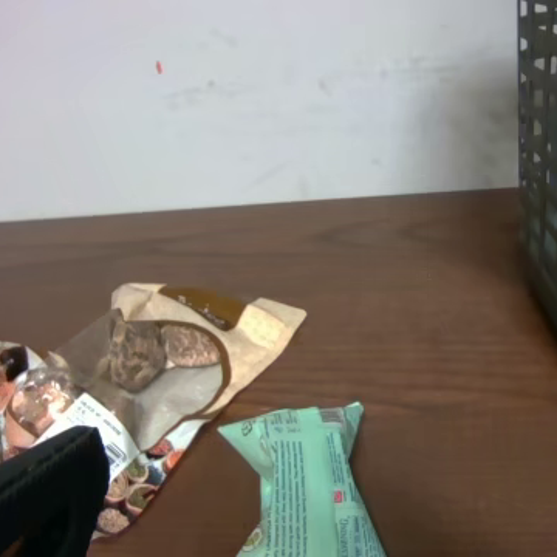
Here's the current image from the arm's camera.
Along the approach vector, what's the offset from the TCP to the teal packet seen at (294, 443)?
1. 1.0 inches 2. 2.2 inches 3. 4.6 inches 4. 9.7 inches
3

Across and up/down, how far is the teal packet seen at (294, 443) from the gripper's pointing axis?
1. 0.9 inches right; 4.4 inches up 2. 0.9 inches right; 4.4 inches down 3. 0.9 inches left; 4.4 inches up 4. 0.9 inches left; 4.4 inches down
4

